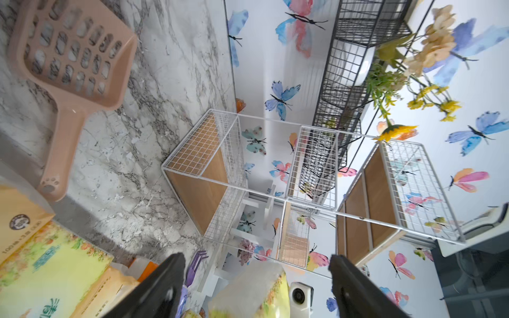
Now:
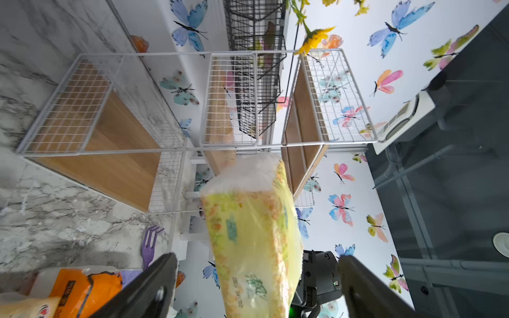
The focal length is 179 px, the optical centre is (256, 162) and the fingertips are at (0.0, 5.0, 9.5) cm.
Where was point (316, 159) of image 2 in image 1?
[389, 241]
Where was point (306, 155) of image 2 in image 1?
[373, 233]
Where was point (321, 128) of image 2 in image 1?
[399, 213]
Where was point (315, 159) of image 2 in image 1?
[387, 241]
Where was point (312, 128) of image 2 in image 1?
[387, 209]
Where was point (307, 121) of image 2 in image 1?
[381, 199]
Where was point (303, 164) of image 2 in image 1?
[369, 242]
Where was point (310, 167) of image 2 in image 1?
[378, 248]
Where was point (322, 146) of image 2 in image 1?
[399, 231]
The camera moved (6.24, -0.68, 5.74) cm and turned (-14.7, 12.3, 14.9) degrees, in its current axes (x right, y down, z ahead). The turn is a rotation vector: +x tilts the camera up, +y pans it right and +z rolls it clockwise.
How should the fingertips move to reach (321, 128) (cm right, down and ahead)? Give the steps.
Match in image 1: (399, 213)
Lens distortion: small
With the camera's turn undone = (399, 213) rotated by (14.7, -12.3, -14.9) degrees = (345, 135)
Shift in x = 345 - 321 = 24 px
Pixels from centre = 345 - 256 = 89 px
Depth = (focal length · move right - pixels from centre · move ahead) / shift = (179 · 6.24 - 89 · 5.74) / 24 = (1116.96 - 510.86) / 24 = 606.1 / 24 = 25.3 cm
Right of the camera ≈ 9.2 cm
Down from the camera ≈ -4.4 cm
Offset = (right, down, depth) - fingertips = (9.2, -4.4, 25.3) - (0.0, 5.0, 9.5) = (9.2, -9.4, 15.8) cm
Between the fingers? no
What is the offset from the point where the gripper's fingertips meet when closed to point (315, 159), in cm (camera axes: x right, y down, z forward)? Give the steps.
Match in image 1: (387, 241)
Lens distortion: small
With the camera's turn undone = (387, 241) rotated by (14.7, -12.3, -14.9) degrees = (338, 160)
Shift in x = 338 - 315 = 23 px
Pixels from centre = 338 - 256 = 82 px
Depth = (focal length · move right - pixels from centre · move ahead) / shift = (179 · 6.24 - 82 · 5.74) / 23 = (1116.96 - 470.68) / 23 = 646.28 / 23 = 28.1 cm
Right of the camera = (x - centre x) · depth / focal length = (315 - 256) · 28.1 / 179 = 9.3 cm
Down from the camera = (y - centre y) · depth / focal length = (159 - 162) · 28.1 / 179 = -0.5 cm
Offset = (right, down, depth) - fingertips = (9.3, -0.5, 28.1) - (0.0, 5.0, 9.5) = (9.3, -5.5, 18.6) cm
Between the fingers? no
